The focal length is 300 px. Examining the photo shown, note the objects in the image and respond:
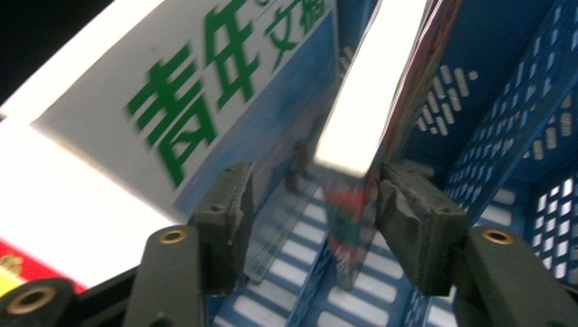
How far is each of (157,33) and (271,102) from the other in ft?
0.303

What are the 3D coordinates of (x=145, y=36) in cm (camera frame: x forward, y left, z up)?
(10.6, 5.2, 4.6)

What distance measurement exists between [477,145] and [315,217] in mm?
173

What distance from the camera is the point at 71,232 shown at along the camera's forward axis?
0.371 meters

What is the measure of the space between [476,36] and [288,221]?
22.3cm

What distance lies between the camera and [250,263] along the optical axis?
0.865ft

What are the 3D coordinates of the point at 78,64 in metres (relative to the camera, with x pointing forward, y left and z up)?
(0.094, 0.067, 0.032)

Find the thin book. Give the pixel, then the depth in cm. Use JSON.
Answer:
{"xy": [355, 136], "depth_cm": 8.7}

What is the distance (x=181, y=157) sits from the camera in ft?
0.470

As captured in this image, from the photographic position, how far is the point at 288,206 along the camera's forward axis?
11.42 inches

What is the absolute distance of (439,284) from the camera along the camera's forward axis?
0.073 meters

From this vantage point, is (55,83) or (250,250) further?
(250,250)

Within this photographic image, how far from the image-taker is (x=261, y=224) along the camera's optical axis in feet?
0.826

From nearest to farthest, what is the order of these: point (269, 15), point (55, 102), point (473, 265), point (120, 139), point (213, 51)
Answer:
point (473, 265), point (55, 102), point (120, 139), point (213, 51), point (269, 15)

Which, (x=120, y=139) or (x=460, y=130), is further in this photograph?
(x=460, y=130)

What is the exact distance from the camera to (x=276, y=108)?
0.653 ft

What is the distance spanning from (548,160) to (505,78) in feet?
0.359

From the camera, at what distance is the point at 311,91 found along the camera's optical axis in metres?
0.234
